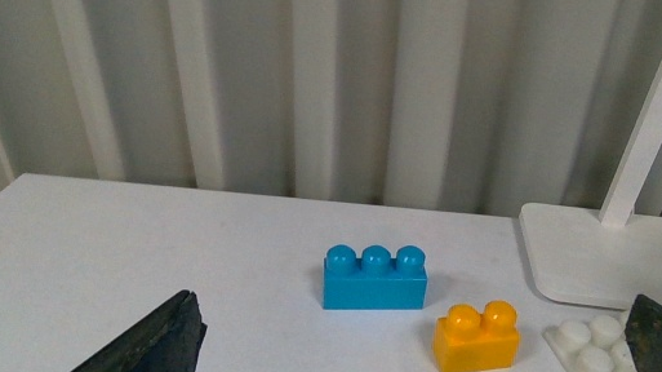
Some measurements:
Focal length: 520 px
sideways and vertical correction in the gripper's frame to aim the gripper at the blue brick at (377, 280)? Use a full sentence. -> The gripper should go 0.6 cm to the right and 22.7 cm down.
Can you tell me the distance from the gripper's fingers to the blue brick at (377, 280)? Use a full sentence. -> The blue brick at (377, 280) sits 38.1 cm from the gripper's fingertips.
